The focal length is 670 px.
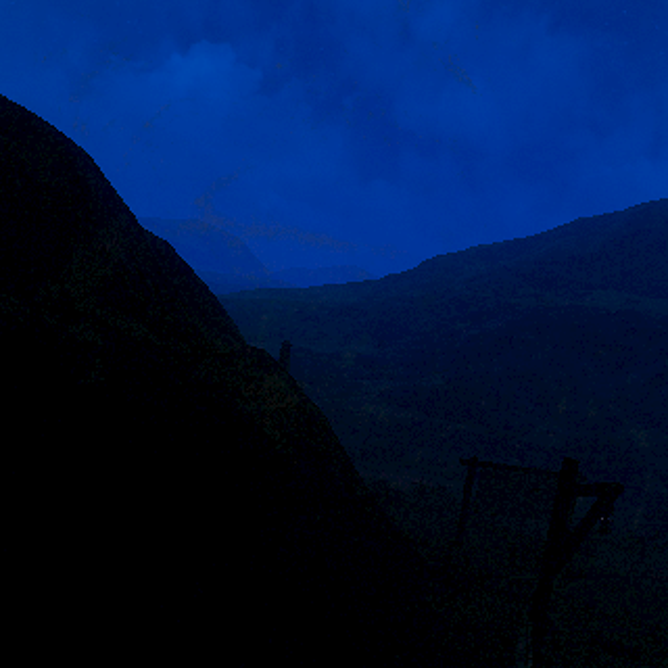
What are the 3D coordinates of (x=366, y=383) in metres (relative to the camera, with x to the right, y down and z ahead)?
(1.97, 2.90, 39.76)

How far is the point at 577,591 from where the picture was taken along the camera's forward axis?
13057mm

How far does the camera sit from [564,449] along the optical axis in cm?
3046

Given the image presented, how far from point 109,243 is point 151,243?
4021 mm

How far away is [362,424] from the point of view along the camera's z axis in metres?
34.2

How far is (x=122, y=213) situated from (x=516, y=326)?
1246 inches

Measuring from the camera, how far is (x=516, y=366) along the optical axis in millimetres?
38482

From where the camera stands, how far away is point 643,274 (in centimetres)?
4944

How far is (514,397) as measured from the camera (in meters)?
36.4

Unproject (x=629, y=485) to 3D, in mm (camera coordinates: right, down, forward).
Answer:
(13056, 6522, 27570)

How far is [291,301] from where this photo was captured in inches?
2269

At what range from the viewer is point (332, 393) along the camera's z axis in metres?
38.6

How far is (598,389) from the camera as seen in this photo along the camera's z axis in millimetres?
37052

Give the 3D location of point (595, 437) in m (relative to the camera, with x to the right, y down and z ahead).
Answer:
(12.87, 4.92, 31.23)
